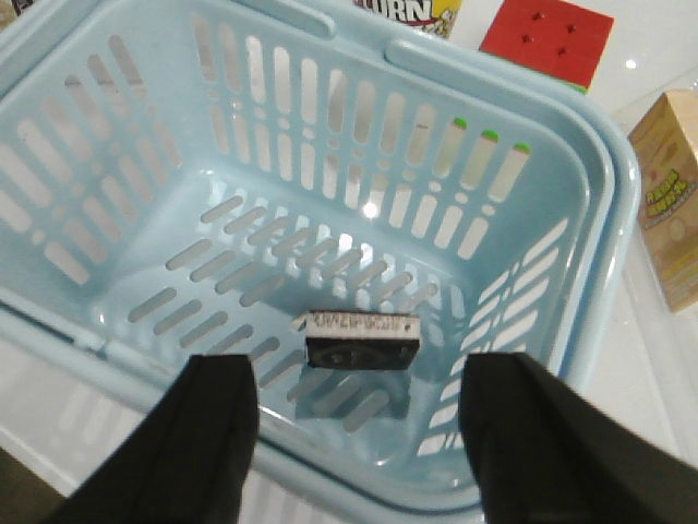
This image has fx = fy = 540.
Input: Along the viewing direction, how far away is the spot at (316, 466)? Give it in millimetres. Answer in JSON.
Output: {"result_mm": 192}
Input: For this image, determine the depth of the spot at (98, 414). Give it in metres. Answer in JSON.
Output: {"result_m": 0.372}
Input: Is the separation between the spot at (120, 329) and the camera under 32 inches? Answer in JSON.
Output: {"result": true}
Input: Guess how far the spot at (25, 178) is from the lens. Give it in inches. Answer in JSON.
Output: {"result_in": 12.2}
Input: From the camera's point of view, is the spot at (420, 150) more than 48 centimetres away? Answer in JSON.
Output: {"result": false}
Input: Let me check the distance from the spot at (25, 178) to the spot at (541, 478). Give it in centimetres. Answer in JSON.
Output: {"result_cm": 32.1}
